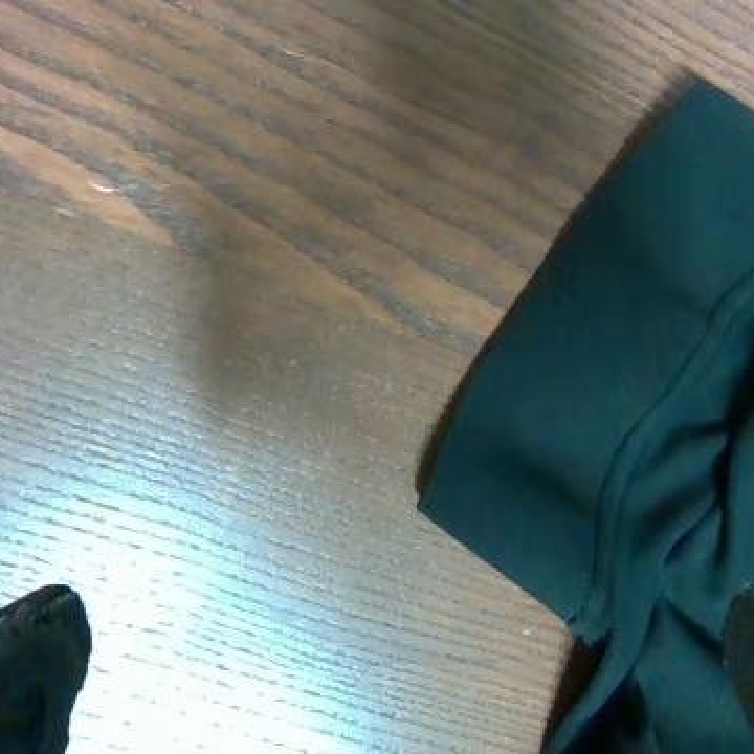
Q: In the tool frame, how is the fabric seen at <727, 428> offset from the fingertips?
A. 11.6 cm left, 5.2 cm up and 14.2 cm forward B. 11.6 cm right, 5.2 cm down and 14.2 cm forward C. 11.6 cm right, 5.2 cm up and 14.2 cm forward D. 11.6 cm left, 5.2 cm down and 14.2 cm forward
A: B
